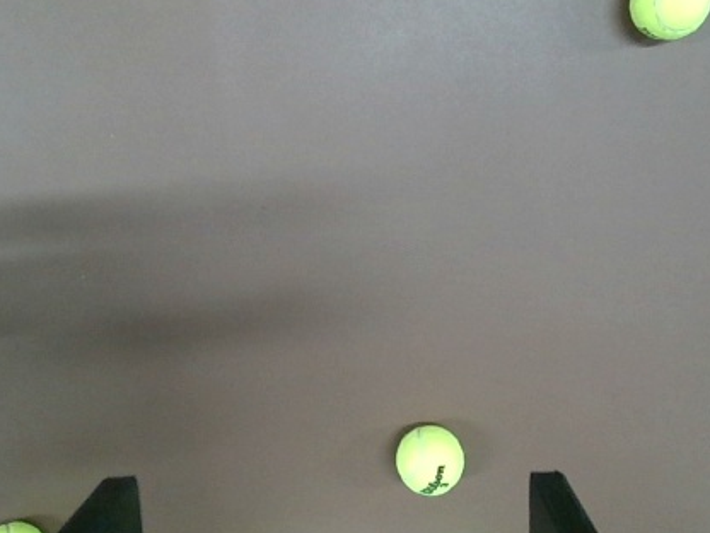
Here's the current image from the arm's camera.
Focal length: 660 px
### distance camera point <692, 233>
around 64.6 centimetres

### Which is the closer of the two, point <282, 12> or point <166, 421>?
point <282, 12>

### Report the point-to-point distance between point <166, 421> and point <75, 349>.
around 11.7 centimetres

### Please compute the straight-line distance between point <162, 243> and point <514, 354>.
around 37.1 centimetres

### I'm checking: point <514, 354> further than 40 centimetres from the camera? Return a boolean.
true

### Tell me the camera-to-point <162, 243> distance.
around 65.0 centimetres

